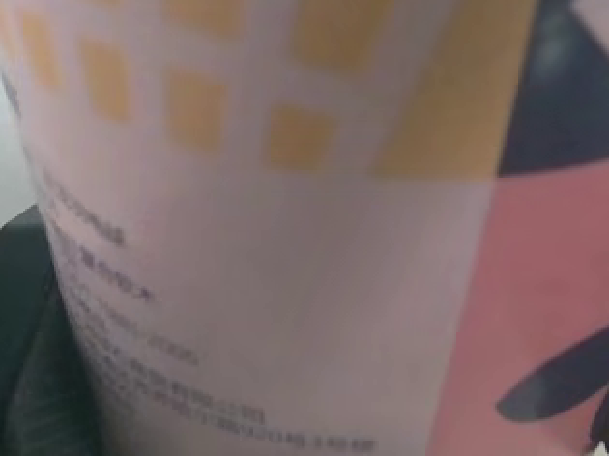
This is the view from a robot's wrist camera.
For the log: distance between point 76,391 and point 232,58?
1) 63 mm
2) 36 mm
2

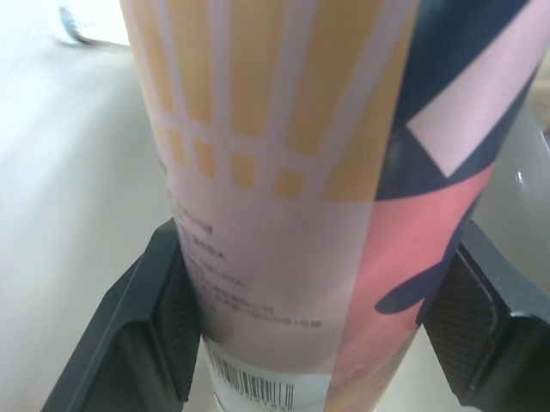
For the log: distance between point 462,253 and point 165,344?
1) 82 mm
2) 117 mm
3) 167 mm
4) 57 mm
4

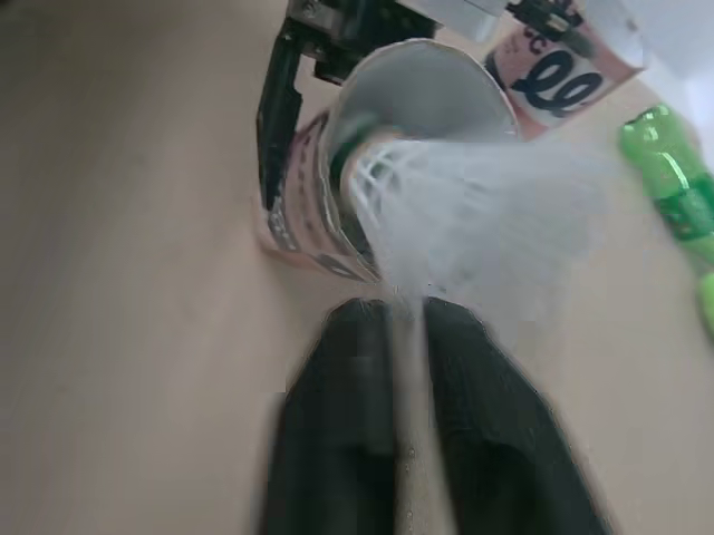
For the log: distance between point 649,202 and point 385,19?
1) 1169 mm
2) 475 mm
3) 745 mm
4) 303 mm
2

